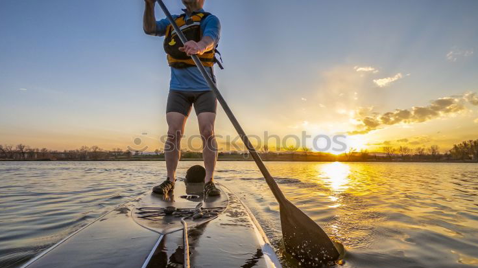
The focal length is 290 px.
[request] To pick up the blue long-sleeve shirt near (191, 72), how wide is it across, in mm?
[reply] 512 mm.
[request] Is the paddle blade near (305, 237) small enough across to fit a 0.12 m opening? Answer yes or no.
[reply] No.
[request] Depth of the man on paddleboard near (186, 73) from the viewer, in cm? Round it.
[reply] 236 cm.
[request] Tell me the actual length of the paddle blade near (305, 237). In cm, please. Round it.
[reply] 40 cm.
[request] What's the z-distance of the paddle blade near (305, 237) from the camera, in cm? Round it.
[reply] 152 cm.
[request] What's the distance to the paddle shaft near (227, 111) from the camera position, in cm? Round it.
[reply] 197 cm.
